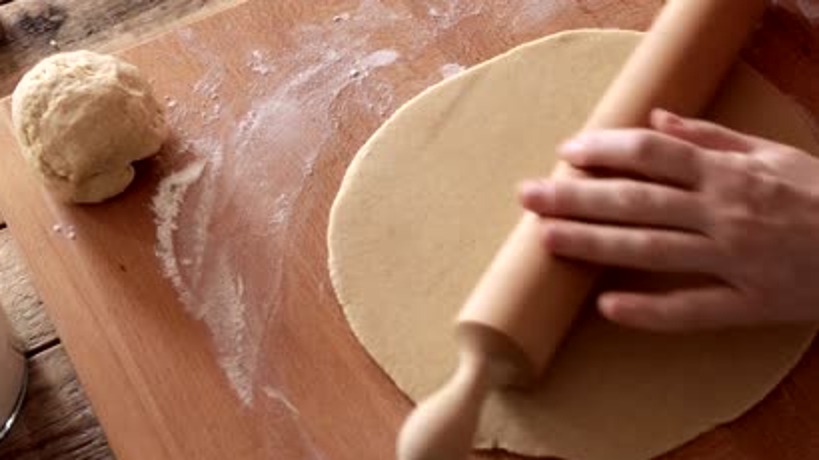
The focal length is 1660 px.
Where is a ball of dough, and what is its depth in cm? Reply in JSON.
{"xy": [86, 123], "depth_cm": 84.9}
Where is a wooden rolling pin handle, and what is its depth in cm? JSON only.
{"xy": [456, 407], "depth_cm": 72.1}
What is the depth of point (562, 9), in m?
0.94
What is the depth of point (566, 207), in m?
0.77
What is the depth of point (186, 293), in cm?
84.8
